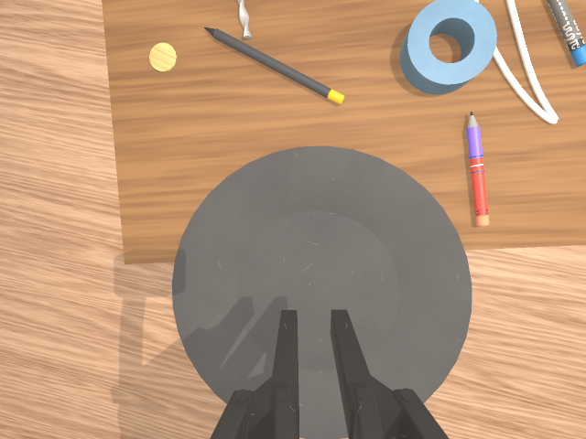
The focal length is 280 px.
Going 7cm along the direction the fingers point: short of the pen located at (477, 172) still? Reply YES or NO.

YES

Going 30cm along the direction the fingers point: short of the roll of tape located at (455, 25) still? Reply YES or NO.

NO

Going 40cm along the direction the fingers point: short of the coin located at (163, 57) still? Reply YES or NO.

NO

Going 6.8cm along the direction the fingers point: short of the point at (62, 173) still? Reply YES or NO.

YES

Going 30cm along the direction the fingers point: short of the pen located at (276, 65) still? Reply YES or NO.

NO

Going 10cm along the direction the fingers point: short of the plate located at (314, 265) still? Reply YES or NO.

NO

